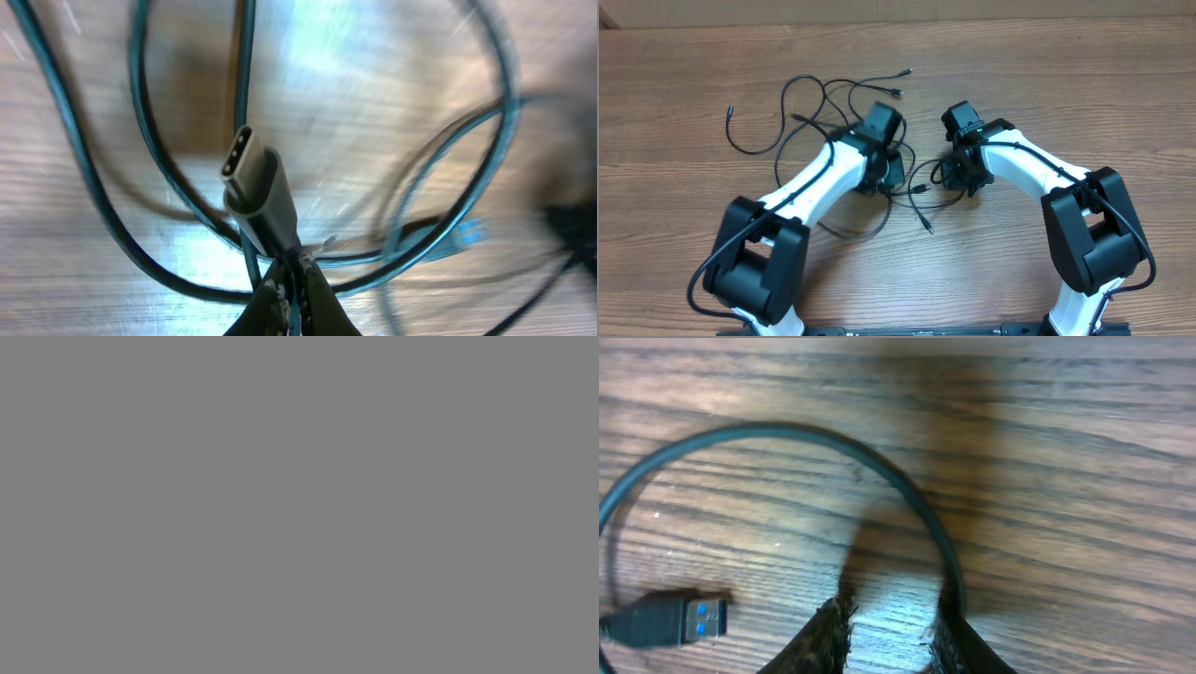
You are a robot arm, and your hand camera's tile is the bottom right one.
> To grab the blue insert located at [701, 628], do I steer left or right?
left
